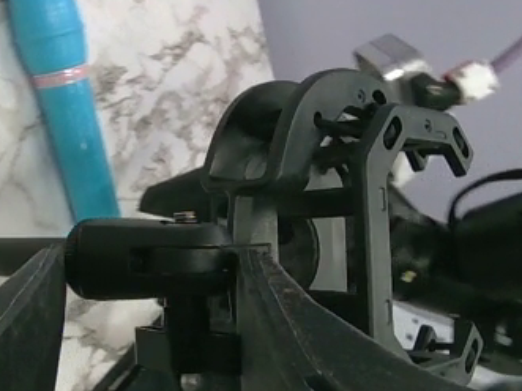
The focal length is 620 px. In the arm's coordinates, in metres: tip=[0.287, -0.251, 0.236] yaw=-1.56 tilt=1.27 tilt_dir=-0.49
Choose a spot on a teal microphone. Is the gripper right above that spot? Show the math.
Teal microphone: at (63, 95)
Going straight down, the gripper lands at: (156, 266)
Error right in the image ≈ 0.167 m (measured parallel to the ground, though from here the point appears left of the landing spot)
Error up in the image ≈ 0.111 m
Image right, in the arm's axes = (cos(yaw), sin(yaw)) = (cos(-1.56), sin(-1.56)) = (0.011, -1.000)
Image up, in the arm's axes = (-sin(yaw), cos(yaw)) = (1.000, 0.011)
Move = error right × image right + error up × image up = 0.167 × (0.011, -1.000) + 0.111 × (1.000, 0.011) = (0.113, -0.166) m
Goal = tip + move = (0.287, -0.251) + (0.113, -0.166) = (0.400, -0.417) m
Length of the move = √(0.113² + (-0.166)²) = 0.201 m
Lined up (within 0.02 m)? 0.201 ≥ 0.02, so no
